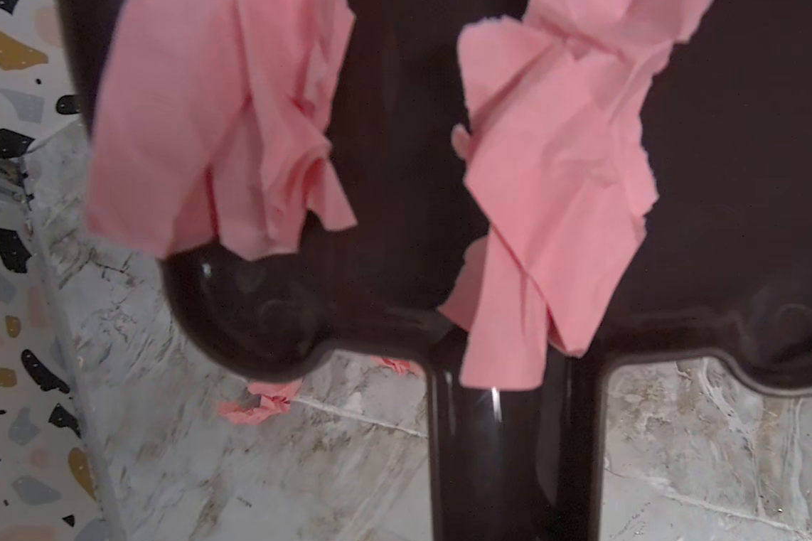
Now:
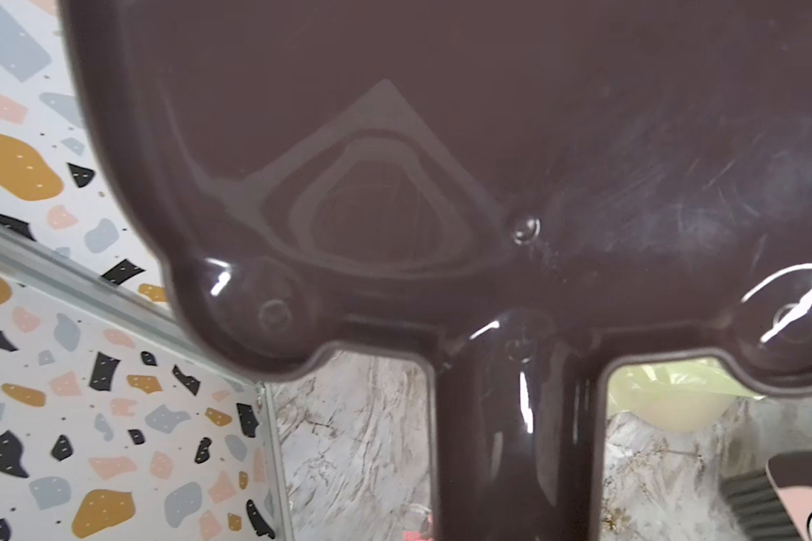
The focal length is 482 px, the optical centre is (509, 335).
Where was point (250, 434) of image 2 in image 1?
[18, 268]
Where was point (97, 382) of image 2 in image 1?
out of view
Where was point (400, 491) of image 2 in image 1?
hidden
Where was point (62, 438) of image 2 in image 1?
out of view
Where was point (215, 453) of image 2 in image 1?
out of view
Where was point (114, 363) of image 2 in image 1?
out of view
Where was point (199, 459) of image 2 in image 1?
out of view
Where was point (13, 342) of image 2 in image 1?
out of view
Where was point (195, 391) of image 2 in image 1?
out of view
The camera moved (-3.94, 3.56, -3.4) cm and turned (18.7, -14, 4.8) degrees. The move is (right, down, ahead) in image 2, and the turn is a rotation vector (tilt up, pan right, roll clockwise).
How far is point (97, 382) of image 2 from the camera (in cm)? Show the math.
Match in image 1: out of view, so can't triangulate
Depth ≈ 53.4 cm
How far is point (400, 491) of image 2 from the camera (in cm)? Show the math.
Match in image 1: hidden, so can't triangulate
Depth ≈ 52.2 cm
